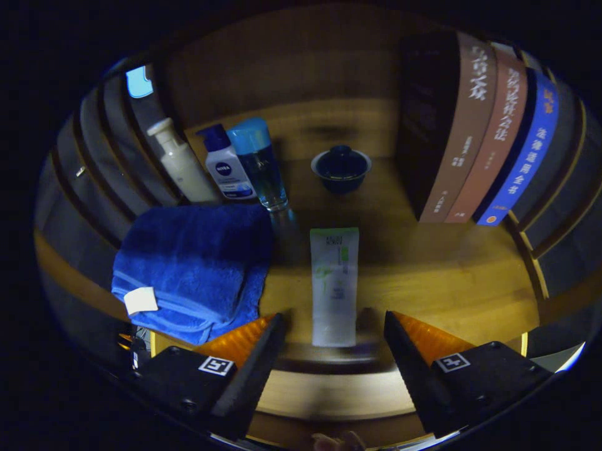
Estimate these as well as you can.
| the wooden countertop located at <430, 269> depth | 0.183 m. |
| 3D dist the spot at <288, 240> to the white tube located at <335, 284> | 0.085 m. |
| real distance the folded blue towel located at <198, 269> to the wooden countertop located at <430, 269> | 0.233 m. |
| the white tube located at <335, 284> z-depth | 0.198 m. |
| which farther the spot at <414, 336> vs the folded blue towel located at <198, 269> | The folded blue towel located at <198, 269>. |
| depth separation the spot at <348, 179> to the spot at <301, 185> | 0.076 m. |
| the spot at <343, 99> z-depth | 0.242 m. |
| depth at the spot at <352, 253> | 0.217 m. |
